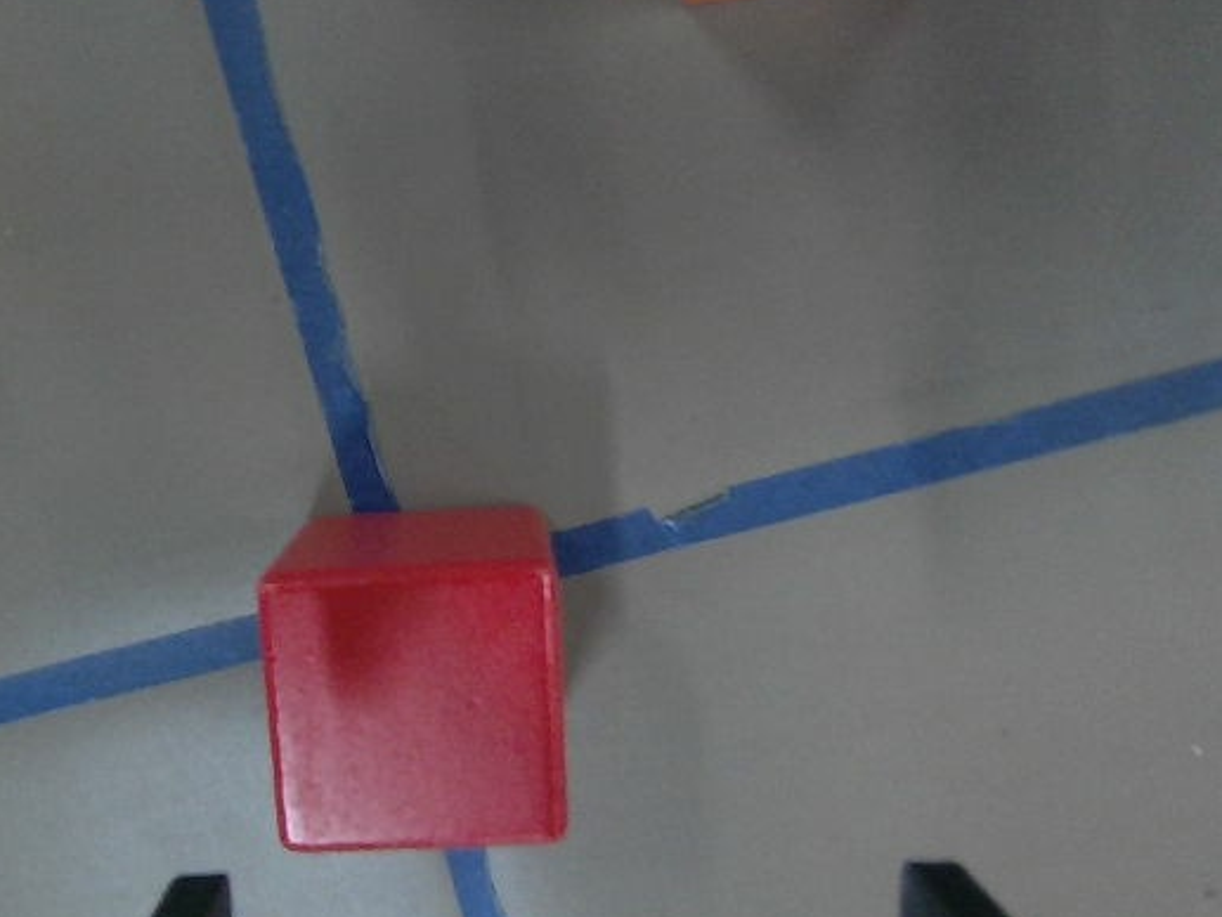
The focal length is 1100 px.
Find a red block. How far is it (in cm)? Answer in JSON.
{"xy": [412, 625], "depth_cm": 17.7}
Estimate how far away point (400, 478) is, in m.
0.224
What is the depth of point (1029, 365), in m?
0.216
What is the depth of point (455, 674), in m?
0.178
